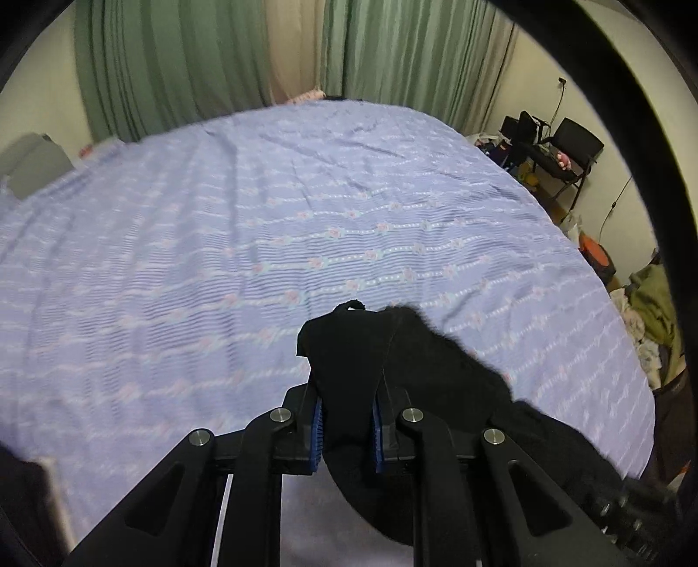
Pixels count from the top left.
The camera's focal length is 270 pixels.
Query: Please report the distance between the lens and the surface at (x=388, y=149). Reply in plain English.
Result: I'd say 67 cm.
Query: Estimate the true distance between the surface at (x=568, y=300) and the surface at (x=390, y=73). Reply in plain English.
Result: Best guess: 190 cm.
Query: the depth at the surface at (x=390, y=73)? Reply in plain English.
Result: Depth: 142 cm.
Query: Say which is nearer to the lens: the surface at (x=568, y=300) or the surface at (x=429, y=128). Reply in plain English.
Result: The surface at (x=568, y=300), I think.
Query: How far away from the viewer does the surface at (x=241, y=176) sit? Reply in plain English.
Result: Estimated at 51 cm.
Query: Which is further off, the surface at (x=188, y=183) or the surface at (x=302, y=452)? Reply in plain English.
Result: Looks like the surface at (x=188, y=183).
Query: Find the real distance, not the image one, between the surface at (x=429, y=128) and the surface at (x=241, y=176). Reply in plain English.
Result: About 81 cm apart.
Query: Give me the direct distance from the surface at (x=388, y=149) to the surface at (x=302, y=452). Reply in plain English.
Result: They're about 77 cm apart.
